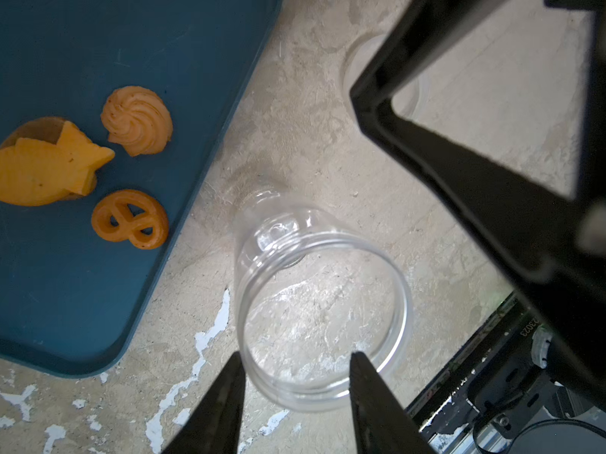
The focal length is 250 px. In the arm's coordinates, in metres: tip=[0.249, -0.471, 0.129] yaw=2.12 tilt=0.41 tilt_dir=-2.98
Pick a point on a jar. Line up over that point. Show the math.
Jar: pixel (322, 298)
Spot straight below the gripper: (276, 279)
Offset right in the picture ≈ 0.038 m
Offset up in the picture ≈ -0.019 m
Picture right, in the arm's axes = (cos(yaw), sin(yaw)) = (cos(2.12), sin(2.12)) = (-0.522, 0.853)
Picture up, in the arm's axes = (-sin(yaw), cos(yaw)) = (-0.853, -0.522)
Move = offset right × picture right + offset up × picture up = 0.038 × (-0.522, 0.853) + (-0.019) × (-0.853, -0.522) = (-0.004, 0.042) m
New position = tip + move = (0.249, -0.471) + (-0.004, 0.042) = (0.245, -0.429) m
Length of the move = √((-0.004)² + 0.042²) = 0.042 m
Lined up to begin with (within 0.02 m)? 0.042 ≥ 0.02, so no
